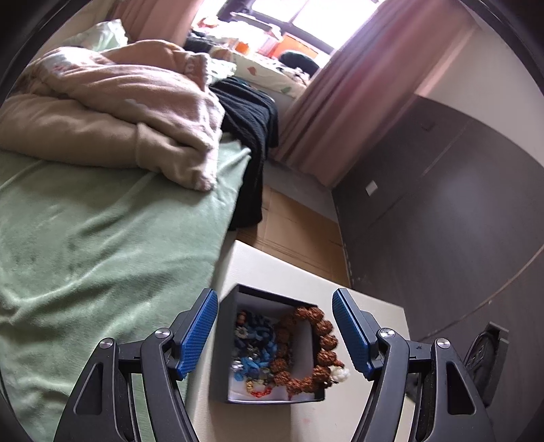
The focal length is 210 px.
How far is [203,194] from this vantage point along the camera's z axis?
341mm

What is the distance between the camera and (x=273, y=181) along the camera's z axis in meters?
1.382

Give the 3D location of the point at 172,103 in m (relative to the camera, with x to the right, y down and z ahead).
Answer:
(-0.180, -0.236, 0.285)

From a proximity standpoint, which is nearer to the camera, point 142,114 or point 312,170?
point 142,114

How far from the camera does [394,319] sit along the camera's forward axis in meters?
0.385

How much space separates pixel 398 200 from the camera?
100.3 cm

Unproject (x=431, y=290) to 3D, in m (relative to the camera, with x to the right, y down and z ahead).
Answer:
(0.630, 0.214, 0.644)

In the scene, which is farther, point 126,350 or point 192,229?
point 192,229

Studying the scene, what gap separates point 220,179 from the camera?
0.387 meters

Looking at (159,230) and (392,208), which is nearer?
(159,230)

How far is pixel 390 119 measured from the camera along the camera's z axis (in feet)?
3.867

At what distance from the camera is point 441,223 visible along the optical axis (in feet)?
2.293

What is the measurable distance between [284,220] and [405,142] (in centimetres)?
95.6

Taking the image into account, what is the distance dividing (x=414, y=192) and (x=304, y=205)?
0.717 metres

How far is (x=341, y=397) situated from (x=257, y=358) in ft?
0.508

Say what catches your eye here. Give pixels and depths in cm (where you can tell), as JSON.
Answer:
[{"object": "dark cabinet", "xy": [442, 204], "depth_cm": 72.1}, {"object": "beige duvet", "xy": [119, 112], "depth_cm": 22.8}, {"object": "brown bead bracelet", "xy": [313, 347]}, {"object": "white table", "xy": [265, 269], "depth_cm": 30.4}, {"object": "black open box", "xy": [226, 343], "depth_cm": 16.2}, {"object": "green blanket", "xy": [102, 238], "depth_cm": 19.2}]

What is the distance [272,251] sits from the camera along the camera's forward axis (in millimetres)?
972

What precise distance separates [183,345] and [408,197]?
118.2 cm
